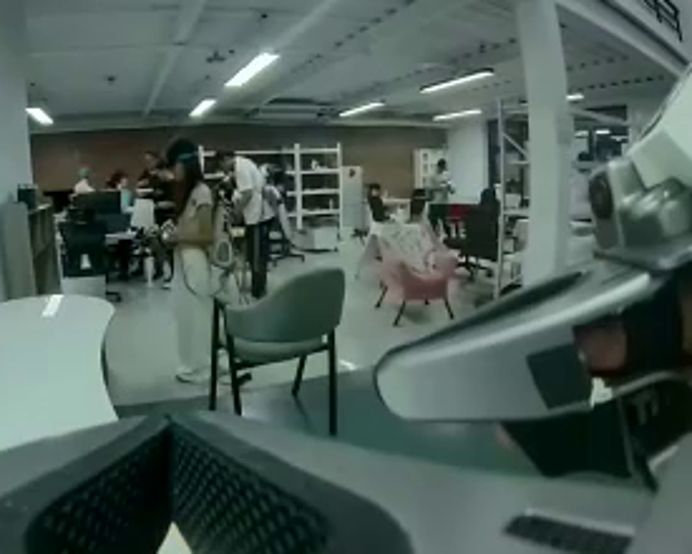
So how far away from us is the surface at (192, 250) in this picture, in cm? 213.4
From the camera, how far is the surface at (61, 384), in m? 0.516
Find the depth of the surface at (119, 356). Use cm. 249.4
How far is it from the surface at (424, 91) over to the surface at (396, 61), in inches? 25.5
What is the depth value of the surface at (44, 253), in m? 1.602
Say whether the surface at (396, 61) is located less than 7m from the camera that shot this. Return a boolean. true
